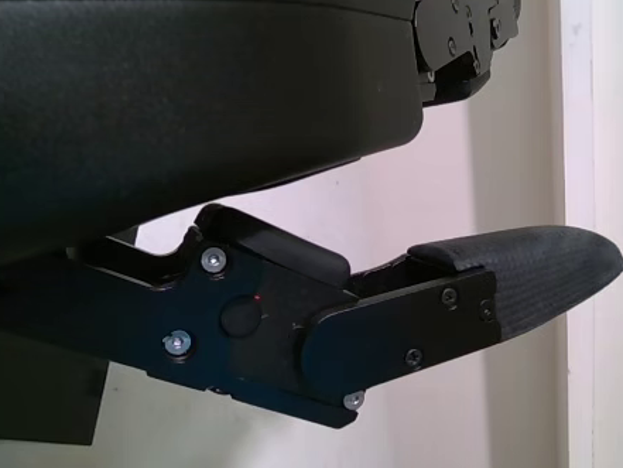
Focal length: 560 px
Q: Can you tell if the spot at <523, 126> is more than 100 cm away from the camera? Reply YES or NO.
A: NO.
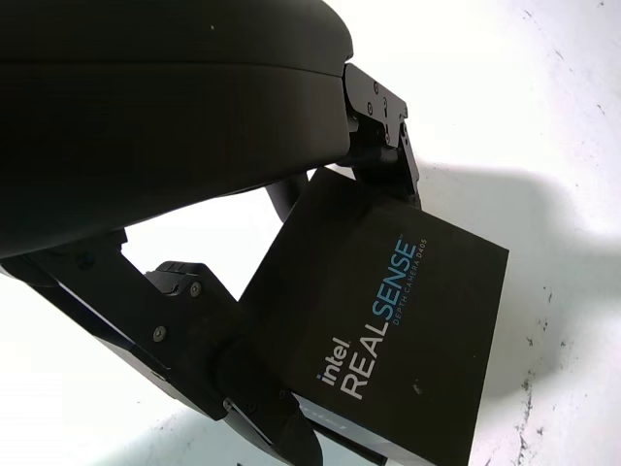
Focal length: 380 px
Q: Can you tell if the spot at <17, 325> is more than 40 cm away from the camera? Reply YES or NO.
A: NO.
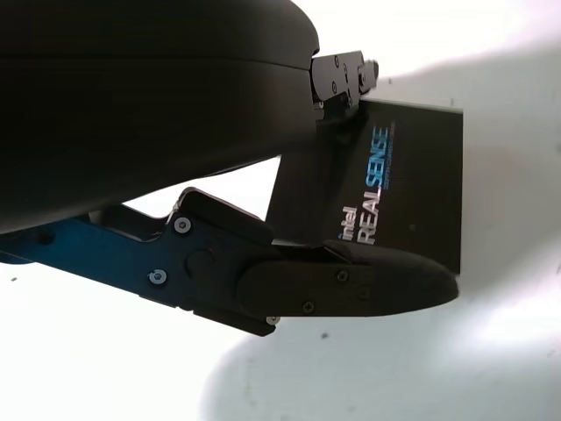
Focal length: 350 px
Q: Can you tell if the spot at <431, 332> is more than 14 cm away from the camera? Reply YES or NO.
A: YES.
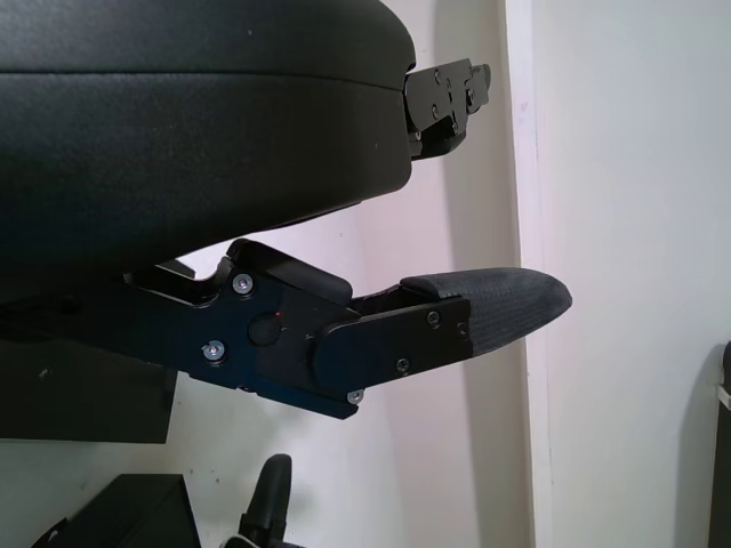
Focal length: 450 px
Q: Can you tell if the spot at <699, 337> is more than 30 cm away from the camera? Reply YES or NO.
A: YES.
